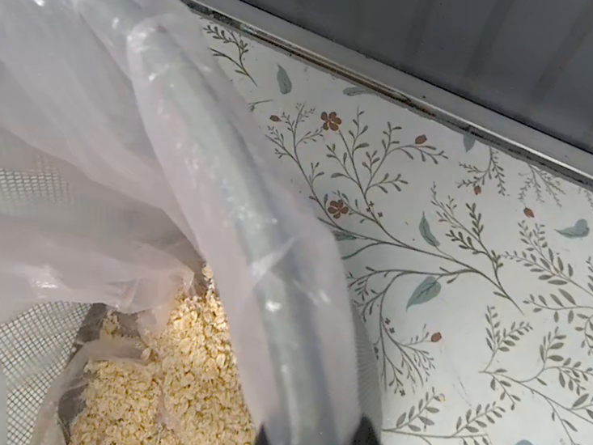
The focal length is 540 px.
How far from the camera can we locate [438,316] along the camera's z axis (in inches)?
16.59

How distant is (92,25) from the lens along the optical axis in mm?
125

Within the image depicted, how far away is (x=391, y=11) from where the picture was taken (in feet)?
1.44

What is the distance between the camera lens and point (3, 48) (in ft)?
0.52

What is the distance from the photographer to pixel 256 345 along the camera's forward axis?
0.09 meters

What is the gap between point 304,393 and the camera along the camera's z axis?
0.277 ft

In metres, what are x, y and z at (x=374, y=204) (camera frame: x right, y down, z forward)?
(0.065, -0.017, 0.449)

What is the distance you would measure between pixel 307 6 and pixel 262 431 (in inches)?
17.74

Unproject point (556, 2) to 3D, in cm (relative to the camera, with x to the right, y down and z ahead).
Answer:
(17.9, -14.2, 34.8)

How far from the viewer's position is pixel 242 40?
49.7 cm

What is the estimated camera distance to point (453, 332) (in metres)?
0.42

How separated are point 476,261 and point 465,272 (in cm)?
1.3

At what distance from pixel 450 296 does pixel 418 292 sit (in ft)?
0.08

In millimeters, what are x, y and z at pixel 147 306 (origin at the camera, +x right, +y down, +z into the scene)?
(-87, 43, 337)

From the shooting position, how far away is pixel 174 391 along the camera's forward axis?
35.0cm
